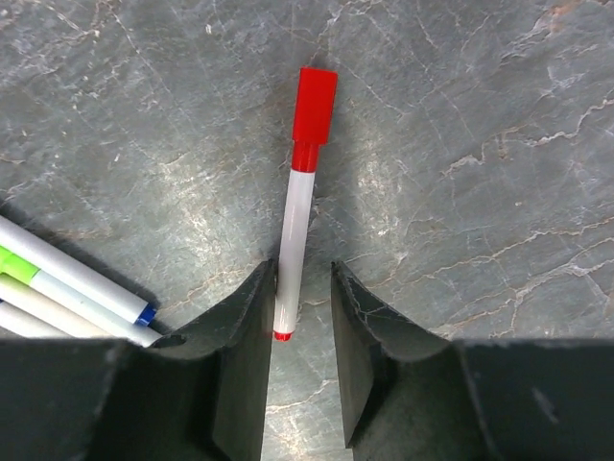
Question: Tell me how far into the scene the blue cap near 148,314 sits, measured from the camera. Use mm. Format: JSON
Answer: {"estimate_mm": 153}

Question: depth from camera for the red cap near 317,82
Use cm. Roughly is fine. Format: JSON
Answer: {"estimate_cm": 12}

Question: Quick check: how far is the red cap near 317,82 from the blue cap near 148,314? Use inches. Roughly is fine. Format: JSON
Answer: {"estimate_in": 4}

